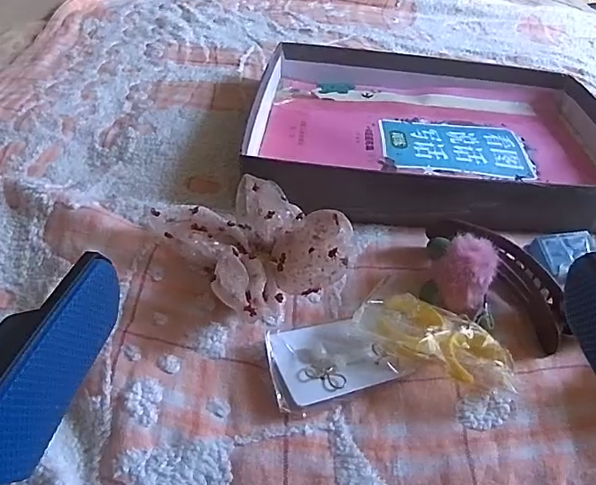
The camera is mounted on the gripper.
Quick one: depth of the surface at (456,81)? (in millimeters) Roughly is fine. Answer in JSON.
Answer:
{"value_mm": 503}
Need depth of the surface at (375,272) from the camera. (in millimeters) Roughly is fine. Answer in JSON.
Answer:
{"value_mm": 306}
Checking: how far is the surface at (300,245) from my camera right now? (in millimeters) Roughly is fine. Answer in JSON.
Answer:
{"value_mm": 275}
